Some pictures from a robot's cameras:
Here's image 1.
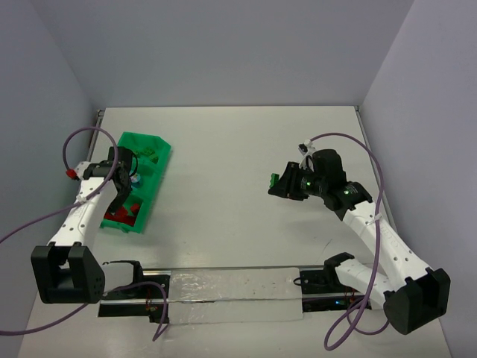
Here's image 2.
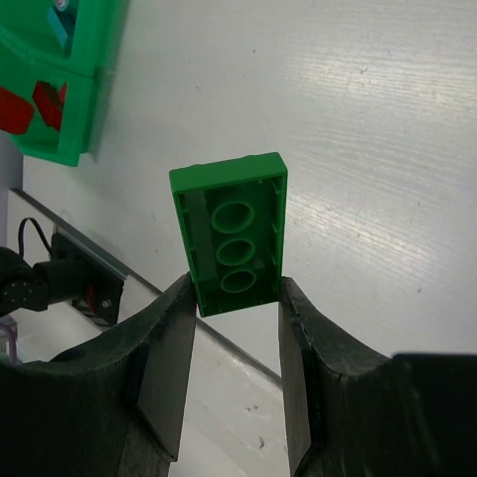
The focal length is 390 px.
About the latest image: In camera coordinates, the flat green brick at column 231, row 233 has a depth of 12 centimeters.
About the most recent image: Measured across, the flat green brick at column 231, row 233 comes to 3 centimeters.
